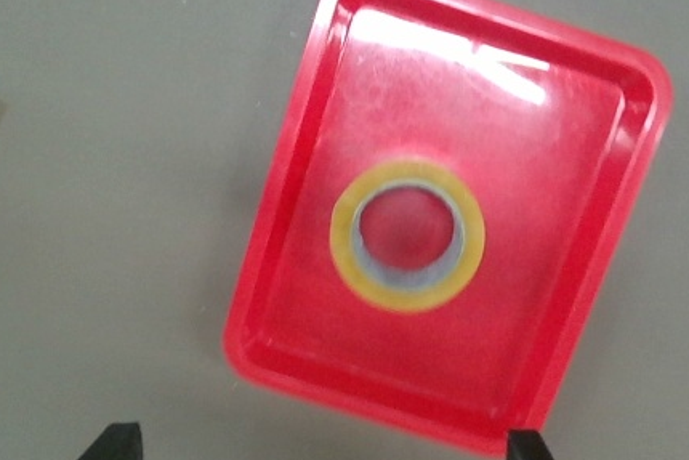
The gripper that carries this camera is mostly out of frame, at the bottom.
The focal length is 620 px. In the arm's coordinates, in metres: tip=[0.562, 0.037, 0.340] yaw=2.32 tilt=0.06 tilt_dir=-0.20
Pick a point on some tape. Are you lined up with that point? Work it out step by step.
Tape: at (406, 236)
Spot straight below the gripper: (374, 228)
Offset right in the picture ~ 0.026 m
Offset up in the picture ~ -0.007 m
Picture right, in the arm's axes = (cos(yaw), sin(yaw)) = (cos(2.32), sin(2.32)) = (-0.681, 0.732)
Picture up, in the arm's axes = (-sin(yaw), cos(yaw)) = (-0.732, -0.681)
Move = offset right * picture right + offset up * picture up = 0.026 * (-0.681, 0.732) + (-0.007) * (-0.732, -0.681) = (-0.013, 0.024) m
Target = tip + move = (0.562, 0.037) + (-0.013, 0.024) = (0.549, 0.061) m
Length of the move = sqrt((-0.013)**2 + 0.024**2) = 0.027 m
Lined up (within 0.02 m)? 0.027 >= 0.02, so no
